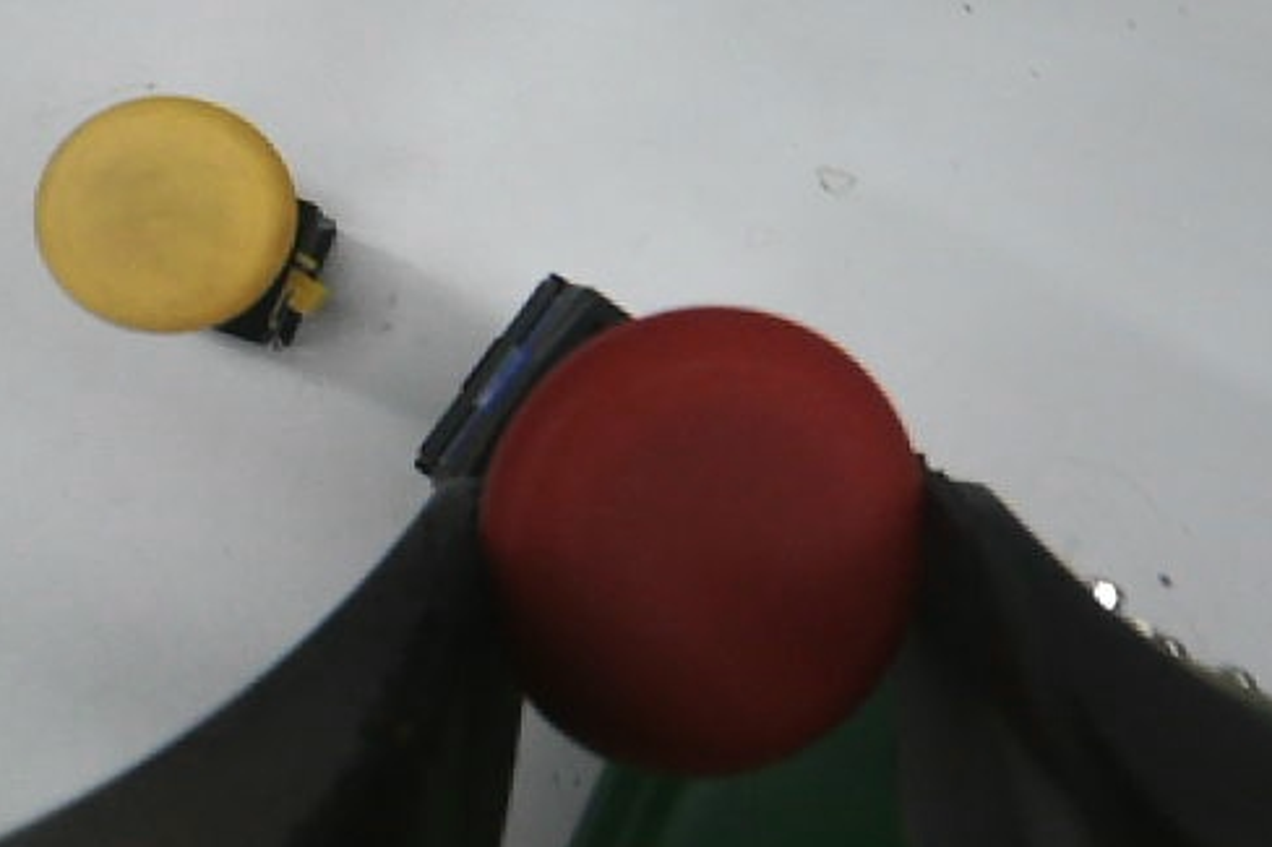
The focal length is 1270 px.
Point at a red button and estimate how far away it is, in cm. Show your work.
Pixel: (707, 486)
Edge pixels: (654, 316), (769, 760)
Size in pixels = sqrt((769 - 654)^2 + (760 - 316)^2) = 459 px
Actual size: about 4.0 cm
Distance = focal length * actual size / size in pixels = 1270 * 4.0 / 459 = 11.1 cm
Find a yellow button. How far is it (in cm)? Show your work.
Pixel: (168, 207)
Edge pixels: (166, 97), (166, 329)
Size in pixels = 329 - 97 = 232 px
Actual size: about 3.7 cm
Distance = focal length * actual size / size in pixels = 1270 * 3.7 / 232 = 20.3 cm
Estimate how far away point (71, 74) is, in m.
0.272
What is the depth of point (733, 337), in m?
0.116
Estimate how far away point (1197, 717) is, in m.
0.080
